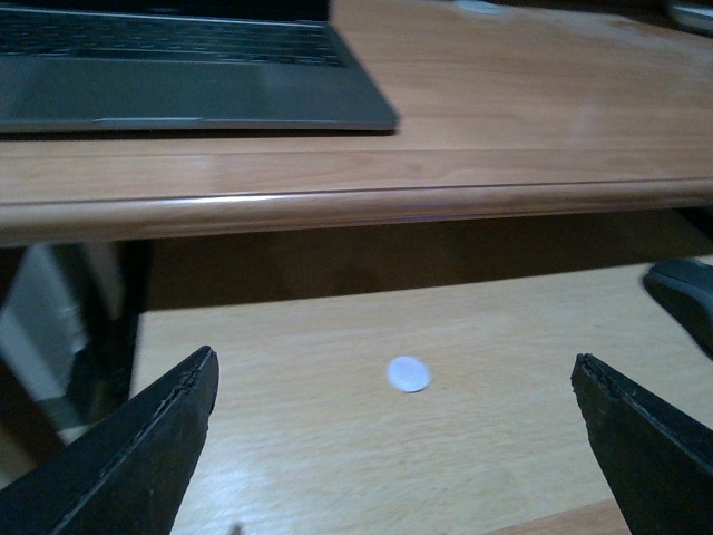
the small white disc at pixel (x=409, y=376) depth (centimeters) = 26.5
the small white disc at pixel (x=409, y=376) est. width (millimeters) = 26
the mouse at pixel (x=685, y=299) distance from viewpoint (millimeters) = 326
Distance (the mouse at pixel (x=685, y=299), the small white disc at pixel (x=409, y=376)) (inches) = 8.9
